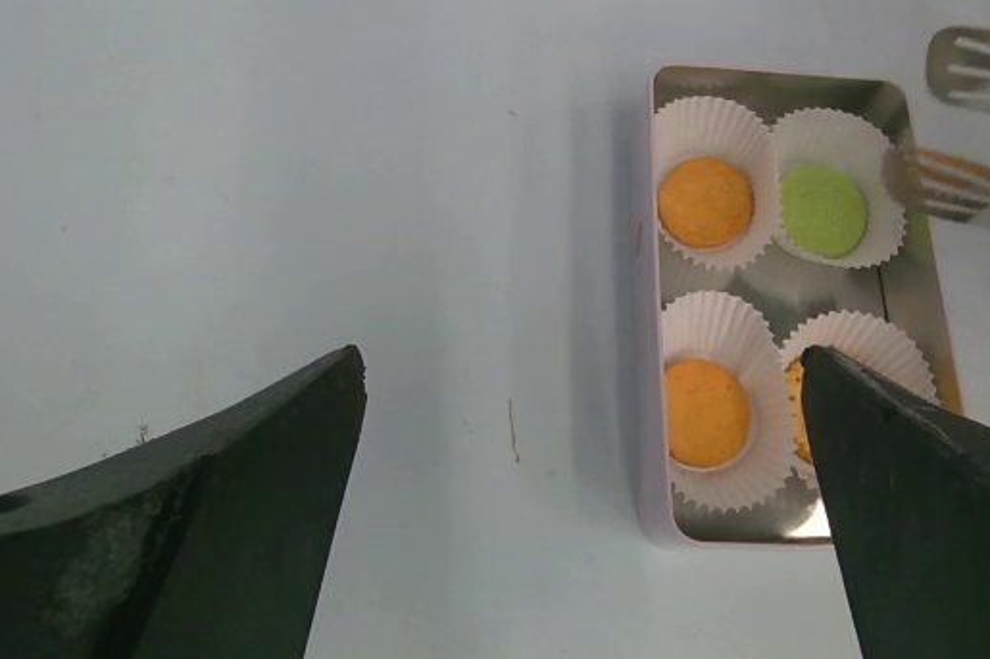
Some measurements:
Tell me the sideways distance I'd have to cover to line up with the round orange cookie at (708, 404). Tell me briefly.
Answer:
Best guess: 5.0 cm to the right.
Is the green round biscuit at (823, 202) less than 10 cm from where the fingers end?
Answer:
no
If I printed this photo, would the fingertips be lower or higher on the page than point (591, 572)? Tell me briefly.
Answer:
In the photo, the fingertips appear higher than point (591, 572).
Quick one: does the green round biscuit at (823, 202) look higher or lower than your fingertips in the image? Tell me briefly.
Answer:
In the image, the green round biscuit at (823, 202) appears higher than the fingertips.
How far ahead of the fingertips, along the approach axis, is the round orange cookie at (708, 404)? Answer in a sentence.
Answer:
I'd say 7.3 cm.
